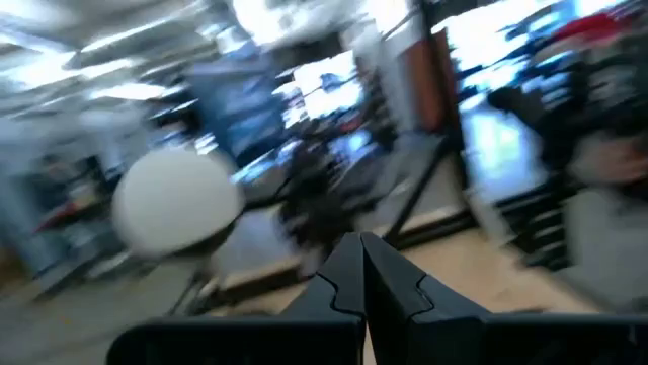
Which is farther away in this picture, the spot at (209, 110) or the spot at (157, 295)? My answer is the spot at (209, 110).
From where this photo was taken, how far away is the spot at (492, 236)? It's about 2.5 ft away.
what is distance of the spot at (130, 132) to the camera It's roughly 13.6 ft from the lens.
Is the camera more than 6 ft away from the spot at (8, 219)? yes
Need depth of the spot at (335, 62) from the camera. Roughly 12.8 ft.
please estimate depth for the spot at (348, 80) Around 12.9 ft.
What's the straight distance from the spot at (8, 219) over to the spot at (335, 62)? Around 15.5 ft, point to point.
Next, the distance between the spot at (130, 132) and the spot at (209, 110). approx 3.5 ft
